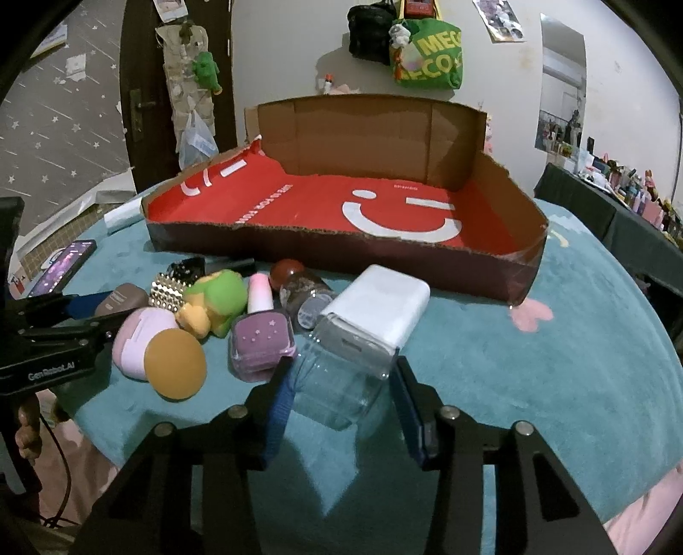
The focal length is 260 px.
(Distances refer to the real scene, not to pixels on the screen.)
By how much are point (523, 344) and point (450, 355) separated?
0.058 meters

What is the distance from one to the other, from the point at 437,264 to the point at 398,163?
0.266 metres

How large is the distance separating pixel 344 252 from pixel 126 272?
0.768 ft

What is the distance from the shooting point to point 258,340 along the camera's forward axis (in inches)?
5.01

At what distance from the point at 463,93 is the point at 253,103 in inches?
46.38

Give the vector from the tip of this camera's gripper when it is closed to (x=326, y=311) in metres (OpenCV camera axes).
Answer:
(-0.009, -0.029, 0.006)

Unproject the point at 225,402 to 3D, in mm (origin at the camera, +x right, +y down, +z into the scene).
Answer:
(-60, 54, 117)

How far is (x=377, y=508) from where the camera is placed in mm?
80

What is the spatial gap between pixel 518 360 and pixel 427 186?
307mm

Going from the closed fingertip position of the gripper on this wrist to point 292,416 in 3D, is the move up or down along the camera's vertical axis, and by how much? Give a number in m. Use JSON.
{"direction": "down", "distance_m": 0.021}

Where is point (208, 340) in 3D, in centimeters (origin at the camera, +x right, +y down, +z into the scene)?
(-8.4, 2.8, 14.8)

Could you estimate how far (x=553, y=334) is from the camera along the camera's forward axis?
14.5 centimetres

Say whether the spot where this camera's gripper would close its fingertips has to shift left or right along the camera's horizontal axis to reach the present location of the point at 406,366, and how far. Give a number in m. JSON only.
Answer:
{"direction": "right", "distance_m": 0.025}

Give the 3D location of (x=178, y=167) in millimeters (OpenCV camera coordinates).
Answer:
(-824, -648, 1009)

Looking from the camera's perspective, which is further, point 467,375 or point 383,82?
point 383,82

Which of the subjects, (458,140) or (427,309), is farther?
(458,140)

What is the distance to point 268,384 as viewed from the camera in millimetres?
90

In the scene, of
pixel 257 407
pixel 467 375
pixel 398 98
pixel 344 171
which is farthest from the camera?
pixel 344 171

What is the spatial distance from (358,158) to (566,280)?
1.089 ft

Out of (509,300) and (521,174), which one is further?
(521,174)

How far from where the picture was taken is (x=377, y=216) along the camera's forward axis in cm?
27.0

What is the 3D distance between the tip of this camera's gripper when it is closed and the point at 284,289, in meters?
0.062

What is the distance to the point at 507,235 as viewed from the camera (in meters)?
0.190

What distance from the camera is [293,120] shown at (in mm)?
344

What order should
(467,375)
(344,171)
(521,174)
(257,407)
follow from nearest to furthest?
(257,407) → (467,375) → (344,171) → (521,174)

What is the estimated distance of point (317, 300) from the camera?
0.149 meters

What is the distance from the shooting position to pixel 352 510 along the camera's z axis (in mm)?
80
